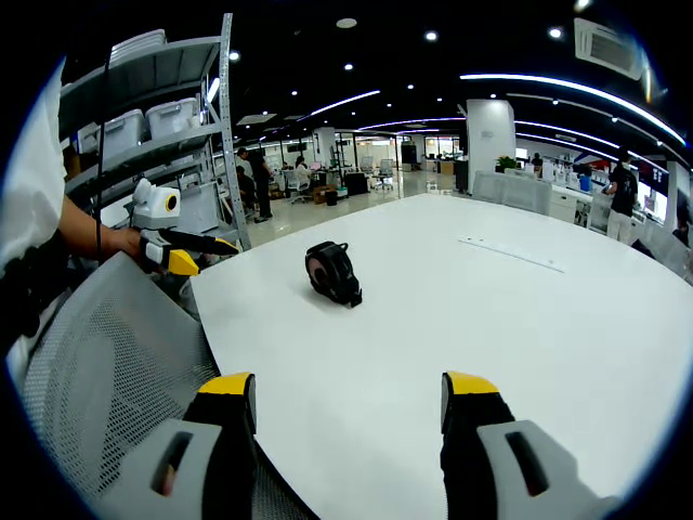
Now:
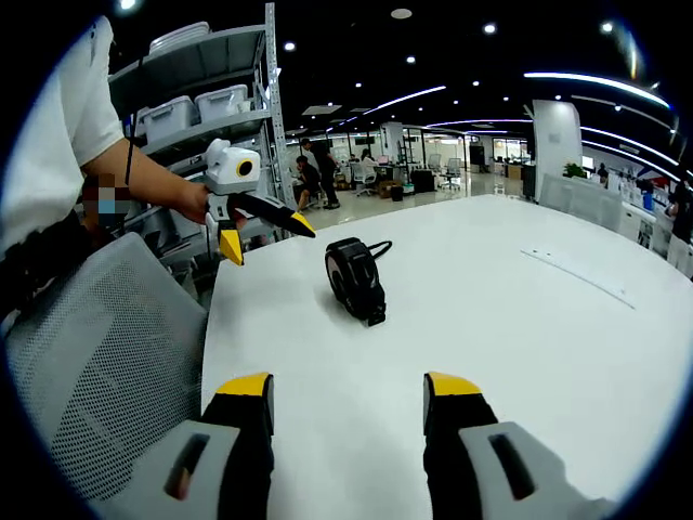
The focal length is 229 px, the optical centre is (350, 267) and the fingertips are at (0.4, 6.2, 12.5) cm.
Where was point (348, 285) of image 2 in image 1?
[331, 278]
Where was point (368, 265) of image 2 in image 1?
[346, 261]
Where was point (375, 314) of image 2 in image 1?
[354, 298]
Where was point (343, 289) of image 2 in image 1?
[326, 283]
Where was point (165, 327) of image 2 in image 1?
[163, 335]
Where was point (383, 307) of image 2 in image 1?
[360, 292]
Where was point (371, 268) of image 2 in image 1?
[348, 263]
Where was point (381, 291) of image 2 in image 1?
[356, 281]
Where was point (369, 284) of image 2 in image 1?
[347, 276]
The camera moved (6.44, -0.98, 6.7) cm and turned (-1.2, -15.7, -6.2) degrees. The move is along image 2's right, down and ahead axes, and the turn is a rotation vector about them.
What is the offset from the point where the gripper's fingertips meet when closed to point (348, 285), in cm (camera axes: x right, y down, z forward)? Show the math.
Match in image 1: (331, 278)
Lens distortion: small
With the camera's turn undone = (331, 278) rotated by (1.2, 15.7, 6.2) degrees = (393, 275)
Shift in x = 393 - 348 = 45 px
Pixels from centre = 393 - 350 = 43 px
Depth = (focal length * move right - pixels from centre * move ahead) / shift = (229 * 6.44 - 43 * 6.7) / 45 = (1474.76 - 288.1) / 45 = 1186.66 / 45 = 26.4 cm
Right of the camera = (x - centre x) * depth / focal length = (348 - 350) * 26.4 / 229 = -0.2 cm
Down from the camera = (y - centre y) * depth / focal length = (285 - 267) * 26.4 / 229 = 2.1 cm
From the fingertips = (right, down, depth) - fingertips = (-0.2, 2.1, 26.4) - (0.4, 6.2, 12.5) = (-0.6, -4.1, 13.9) cm
Between the fingers? no
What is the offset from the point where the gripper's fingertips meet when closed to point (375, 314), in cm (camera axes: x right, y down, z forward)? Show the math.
Match in image 1: (354, 298)
Lens distortion: small
With the camera's turn undone = (354, 298) rotated by (1.2, 15.7, 6.2) degrees = (415, 298)
Shift in x = 415 - 375 = 40 px
Pixels from centre = 415 - 350 = 65 px
Depth = (focal length * move right - pixels from centre * move ahead) / shift = (229 * 6.44 - 65 * 6.7) / 40 = (1474.76 - 435.5) / 40 = 1039.26 / 40 = 26.0 cm
Right of the camera: about 2.9 cm
Down from the camera: about 5.5 cm
From the fingertips = (right, down, depth) - fingertips = (2.9, 5.5, 26.0) - (0.4, 6.2, 12.5) = (2.5, -0.7, 13.5) cm
Between the fingers? no
